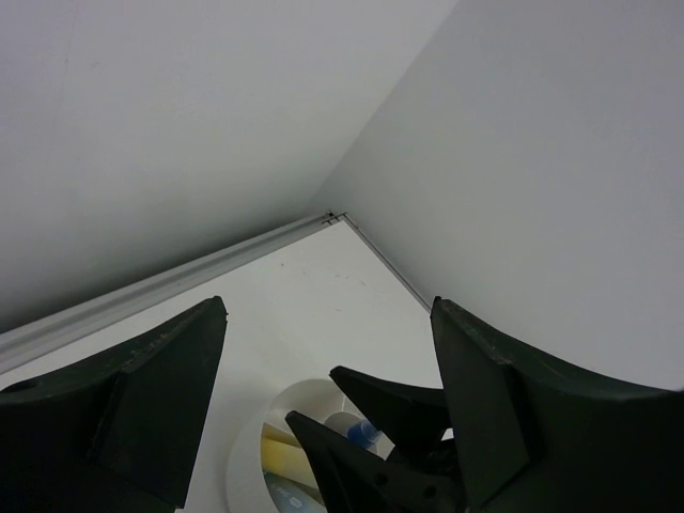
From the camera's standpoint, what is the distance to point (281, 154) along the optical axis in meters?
0.651

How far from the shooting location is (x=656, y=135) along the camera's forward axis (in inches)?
23.00

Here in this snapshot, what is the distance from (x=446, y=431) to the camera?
31.1cm

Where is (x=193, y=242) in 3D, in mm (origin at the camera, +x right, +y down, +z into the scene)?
(-241, -25, 666)

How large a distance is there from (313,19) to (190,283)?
1.114 ft

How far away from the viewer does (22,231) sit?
390 millimetres

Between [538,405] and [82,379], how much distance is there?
83 mm

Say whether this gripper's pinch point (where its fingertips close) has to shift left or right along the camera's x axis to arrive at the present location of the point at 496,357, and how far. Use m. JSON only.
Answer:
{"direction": "right", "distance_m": 0.040}

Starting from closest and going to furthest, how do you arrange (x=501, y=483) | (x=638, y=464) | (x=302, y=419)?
1. (x=638, y=464)
2. (x=501, y=483)
3. (x=302, y=419)

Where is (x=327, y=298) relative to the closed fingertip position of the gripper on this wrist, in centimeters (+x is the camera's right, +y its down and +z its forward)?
(-2.1, 4.4, 49.3)

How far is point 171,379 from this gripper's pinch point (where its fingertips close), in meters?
0.059

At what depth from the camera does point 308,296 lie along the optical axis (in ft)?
2.034

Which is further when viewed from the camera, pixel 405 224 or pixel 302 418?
pixel 405 224

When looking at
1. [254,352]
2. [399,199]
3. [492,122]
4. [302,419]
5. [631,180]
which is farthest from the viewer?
[399,199]

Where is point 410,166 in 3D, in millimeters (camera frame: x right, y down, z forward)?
(123, -171, 785)

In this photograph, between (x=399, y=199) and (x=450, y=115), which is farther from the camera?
(x=399, y=199)

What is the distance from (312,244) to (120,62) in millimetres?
418

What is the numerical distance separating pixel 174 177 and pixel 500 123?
51.1 cm

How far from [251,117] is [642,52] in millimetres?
533

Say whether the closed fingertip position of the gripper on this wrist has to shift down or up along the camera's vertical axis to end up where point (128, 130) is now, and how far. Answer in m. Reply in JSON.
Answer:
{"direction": "up", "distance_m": 0.137}

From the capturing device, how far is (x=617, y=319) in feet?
2.244

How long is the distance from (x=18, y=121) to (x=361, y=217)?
0.628m

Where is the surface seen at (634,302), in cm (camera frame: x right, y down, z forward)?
(46.3, 7.3, 66.4)

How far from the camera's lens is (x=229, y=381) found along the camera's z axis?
0.462 m

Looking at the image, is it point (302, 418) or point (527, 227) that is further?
point (527, 227)

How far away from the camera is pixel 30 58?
279 millimetres

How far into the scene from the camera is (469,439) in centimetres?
10.9
